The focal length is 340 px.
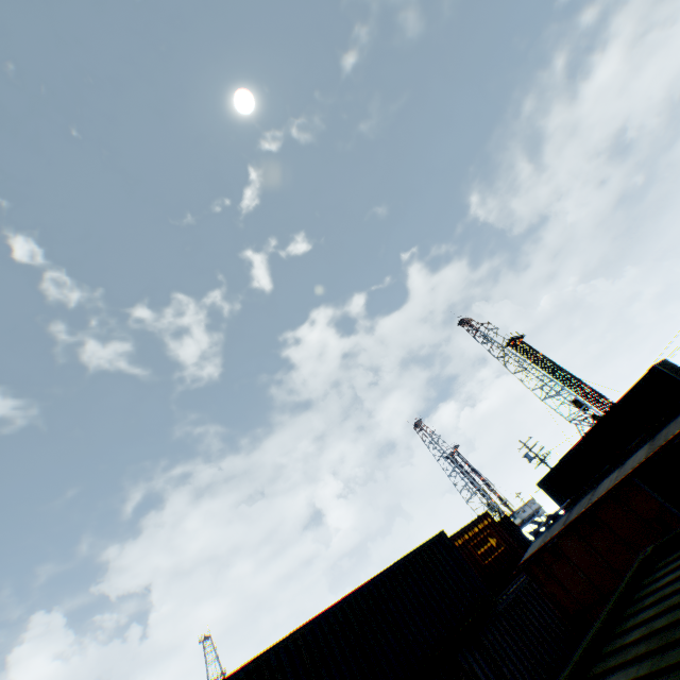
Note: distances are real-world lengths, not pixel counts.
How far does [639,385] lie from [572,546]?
16.2 meters

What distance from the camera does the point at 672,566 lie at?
11.8ft

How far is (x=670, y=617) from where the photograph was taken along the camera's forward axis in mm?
2727

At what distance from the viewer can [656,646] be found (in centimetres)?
254

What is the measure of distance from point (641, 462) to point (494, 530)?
12.6 meters

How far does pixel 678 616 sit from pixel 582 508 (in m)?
8.61

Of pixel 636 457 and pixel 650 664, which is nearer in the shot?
pixel 650 664

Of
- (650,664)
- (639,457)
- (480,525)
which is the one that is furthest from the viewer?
(480,525)

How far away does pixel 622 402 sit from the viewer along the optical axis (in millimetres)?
21562

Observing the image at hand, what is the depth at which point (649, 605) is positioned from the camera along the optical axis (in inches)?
128

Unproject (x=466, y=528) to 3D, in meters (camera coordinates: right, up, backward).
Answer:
(6.76, -10.05, -18.11)

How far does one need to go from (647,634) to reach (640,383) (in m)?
23.8

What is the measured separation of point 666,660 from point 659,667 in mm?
71

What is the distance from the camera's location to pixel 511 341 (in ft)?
192

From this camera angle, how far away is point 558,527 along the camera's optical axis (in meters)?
10.4

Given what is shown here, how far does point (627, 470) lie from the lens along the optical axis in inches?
345

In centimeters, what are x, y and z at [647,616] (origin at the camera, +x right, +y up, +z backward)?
(276, -249, -305)

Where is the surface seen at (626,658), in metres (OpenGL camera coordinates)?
(2.29, -2.55, -2.72)

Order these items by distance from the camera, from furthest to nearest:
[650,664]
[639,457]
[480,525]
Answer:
[480,525], [639,457], [650,664]

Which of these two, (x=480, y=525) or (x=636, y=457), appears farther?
(x=480, y=525)

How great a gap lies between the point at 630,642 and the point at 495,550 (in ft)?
58.0

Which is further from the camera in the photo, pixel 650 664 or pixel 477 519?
pixel 477 519

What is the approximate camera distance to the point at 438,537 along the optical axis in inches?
570
